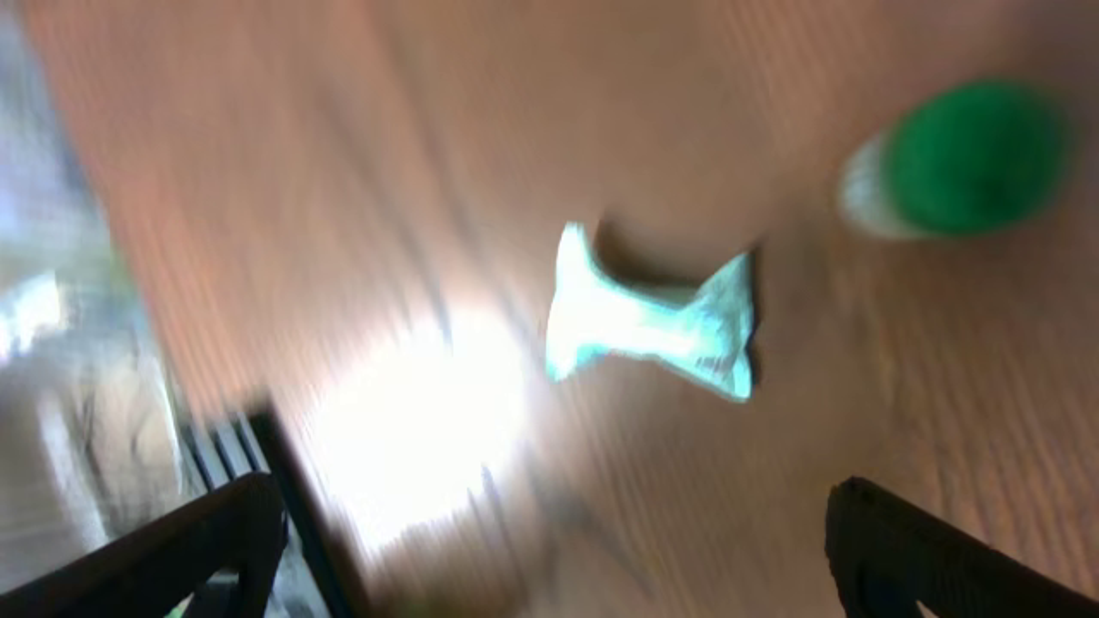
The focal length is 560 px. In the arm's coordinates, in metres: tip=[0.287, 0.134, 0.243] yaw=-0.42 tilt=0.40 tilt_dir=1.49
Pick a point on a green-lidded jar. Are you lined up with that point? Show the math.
Green-lidded jar: pixel (955, 174)
Spot straight below the gripper: (607, 335)
Gap right in the image ≈ 0.151 m
Gap up in the image ≈ 0.083 m
Image right, in the arm's axes = (cos(yaw), sin(yaw)) = (cos(-0.42), sin(-0.42)) = (0.913, -0.408)
Image up, in the arm's axes = (-sin(yaw), cos(yaw)) = (0.408, 0.913)
Move = gap right · image right + gap up · image up = 0.151 · (0.913, -0.408) + 0.083 · (0.408, 0.913) = (0.172, 0.014) m
Goal = tip + move = (0.287, 0.134) + (0.172, 0.014) = (0.459, 0.148) m
Length of the move = √(0.172² + 0.014²) = 0.173 m
Lined up (within 0.02 m)? 0.173 ≥ 0.02, so no
